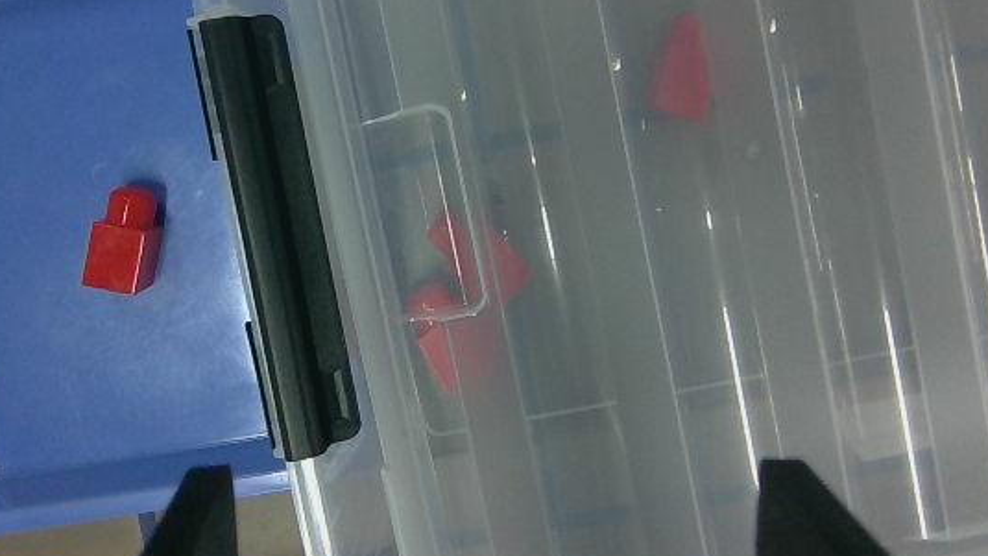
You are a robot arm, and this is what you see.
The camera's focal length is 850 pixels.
[INFO] the block major axis length: 6.2 cm
[INFO] estimated depth of the block: 48.2 cm
[INFO] the block aperture needed: 3.8 cm
